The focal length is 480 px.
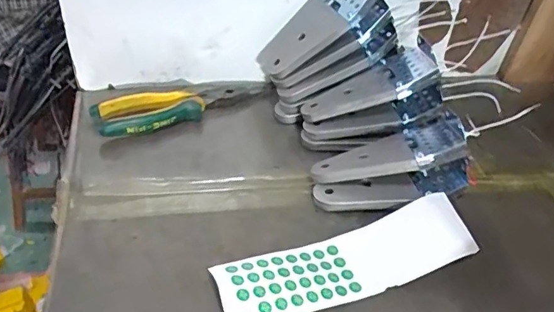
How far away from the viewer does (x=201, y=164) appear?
0.463 m

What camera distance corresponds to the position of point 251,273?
367mm

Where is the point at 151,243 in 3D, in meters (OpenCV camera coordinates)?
(-0.105, 0.073, 0.395)

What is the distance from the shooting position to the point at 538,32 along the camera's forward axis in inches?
23.32

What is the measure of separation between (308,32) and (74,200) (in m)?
0.279

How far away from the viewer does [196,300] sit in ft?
1.169

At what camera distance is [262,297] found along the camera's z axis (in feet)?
1.152

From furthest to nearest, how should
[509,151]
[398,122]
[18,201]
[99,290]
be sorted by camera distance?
[18,201] → [509,151] → [398,122] → [99,290]

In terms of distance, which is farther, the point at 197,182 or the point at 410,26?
the point at 410,26

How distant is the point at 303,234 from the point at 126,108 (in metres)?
0.229

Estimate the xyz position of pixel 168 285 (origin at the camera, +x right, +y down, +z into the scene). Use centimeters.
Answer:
(-8.3, 9.9, 36.4)

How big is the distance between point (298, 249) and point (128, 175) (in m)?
0.173

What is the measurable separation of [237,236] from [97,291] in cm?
11.7

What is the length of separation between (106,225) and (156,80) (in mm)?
200

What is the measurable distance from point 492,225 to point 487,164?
3.74 inches

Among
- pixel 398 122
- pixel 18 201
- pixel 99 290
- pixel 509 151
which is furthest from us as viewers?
pixel 18 201

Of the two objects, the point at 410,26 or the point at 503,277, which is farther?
the point at 410,26

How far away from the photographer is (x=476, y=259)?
0.412 metres

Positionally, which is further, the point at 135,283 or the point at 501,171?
the point at 501,171

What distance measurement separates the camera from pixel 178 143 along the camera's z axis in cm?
48.8

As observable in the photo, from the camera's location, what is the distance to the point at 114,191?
16.72 inches

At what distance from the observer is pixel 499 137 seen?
563 millimetres

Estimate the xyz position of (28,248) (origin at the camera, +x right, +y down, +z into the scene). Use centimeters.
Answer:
(-65.0, 24.1, 123.9)
